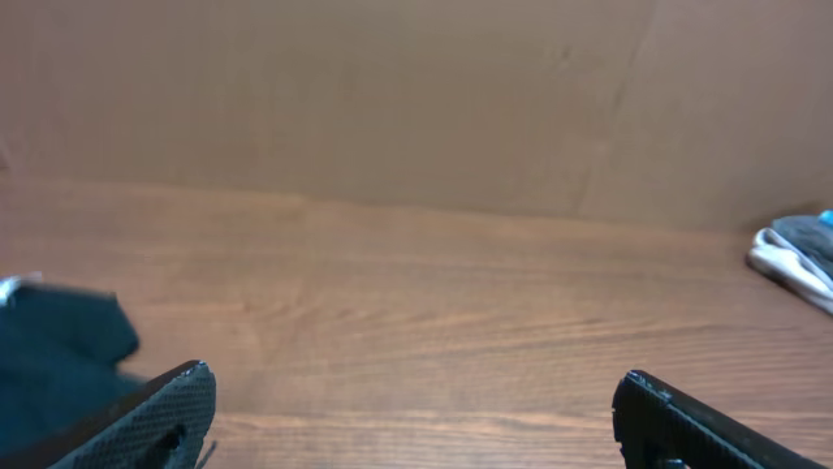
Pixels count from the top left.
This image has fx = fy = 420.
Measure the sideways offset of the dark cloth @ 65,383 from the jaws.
20.0 cm left, approximately.
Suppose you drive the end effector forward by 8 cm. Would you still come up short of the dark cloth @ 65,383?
yes
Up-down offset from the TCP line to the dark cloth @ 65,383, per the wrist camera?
Roughly 10.8 cm down.
